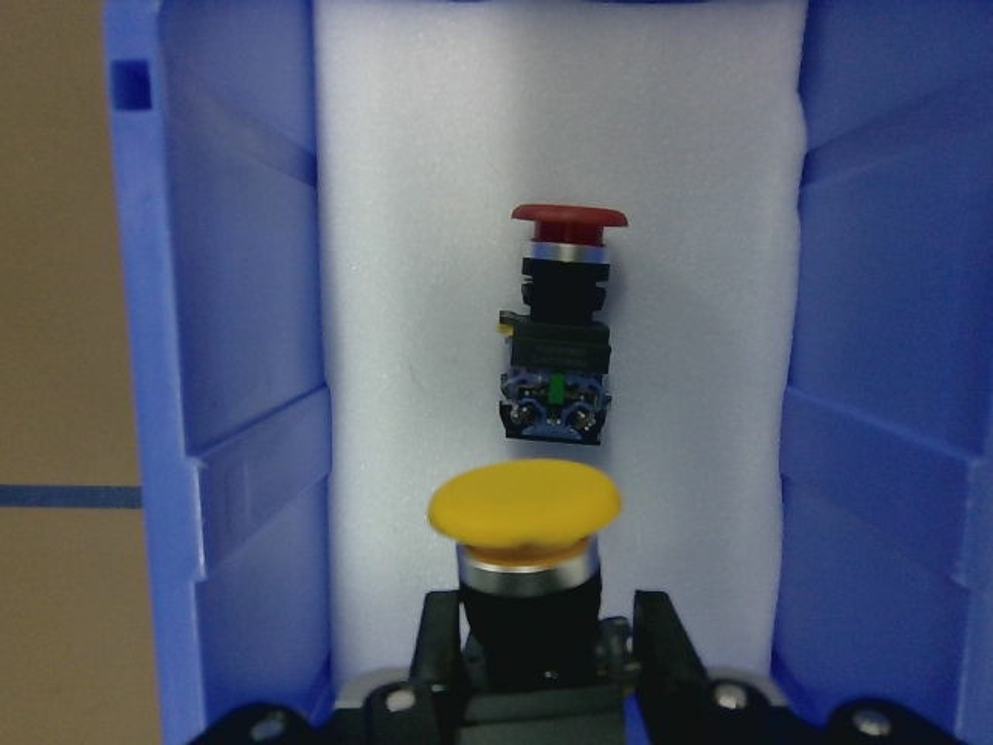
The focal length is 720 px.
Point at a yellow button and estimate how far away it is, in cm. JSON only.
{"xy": [518, 505], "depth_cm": 14.7}
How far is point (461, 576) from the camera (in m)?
0.14
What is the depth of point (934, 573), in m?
0.17
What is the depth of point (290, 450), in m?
0.23
